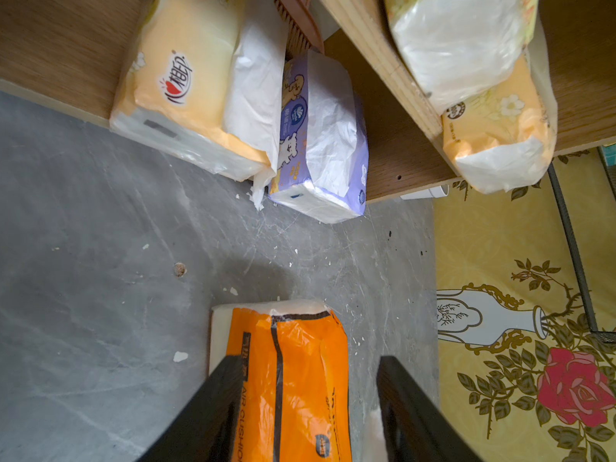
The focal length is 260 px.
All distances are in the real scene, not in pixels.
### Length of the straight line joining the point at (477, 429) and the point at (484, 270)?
0.342 metres

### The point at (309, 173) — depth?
0.203 metres

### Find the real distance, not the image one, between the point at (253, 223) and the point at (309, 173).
0.085 metres

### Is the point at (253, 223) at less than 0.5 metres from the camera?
yes

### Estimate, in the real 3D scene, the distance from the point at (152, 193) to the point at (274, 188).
0.095 metres

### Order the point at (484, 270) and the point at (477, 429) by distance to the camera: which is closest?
the point at (477, 429)

